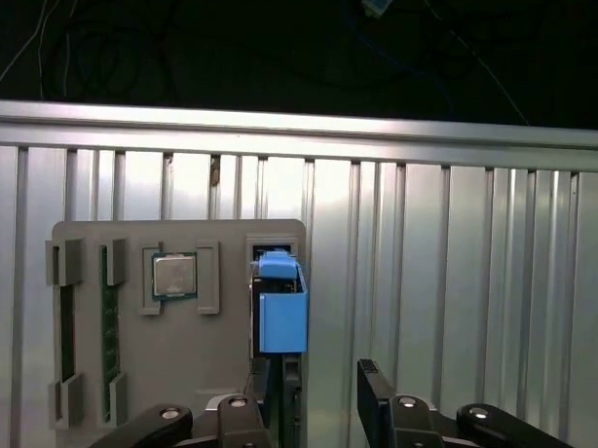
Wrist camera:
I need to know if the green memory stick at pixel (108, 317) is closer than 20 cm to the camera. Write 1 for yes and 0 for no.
0
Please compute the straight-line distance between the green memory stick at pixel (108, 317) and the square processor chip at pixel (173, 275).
The distance is about 5.9 cm.
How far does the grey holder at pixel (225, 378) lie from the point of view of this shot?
About 31.5 cm from the camera.
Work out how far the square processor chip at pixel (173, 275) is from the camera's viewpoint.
30.4 cm from the camera.
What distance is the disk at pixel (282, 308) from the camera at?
The disk at pixel (282, 308) sits about 16.8 cm away.
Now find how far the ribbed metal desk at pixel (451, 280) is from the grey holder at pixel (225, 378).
It's about 21.0 cm.
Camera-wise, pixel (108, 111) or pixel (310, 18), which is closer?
Pretty sure it's pixel (108, 111).
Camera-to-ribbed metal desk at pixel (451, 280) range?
Looks like 33.7 cm.
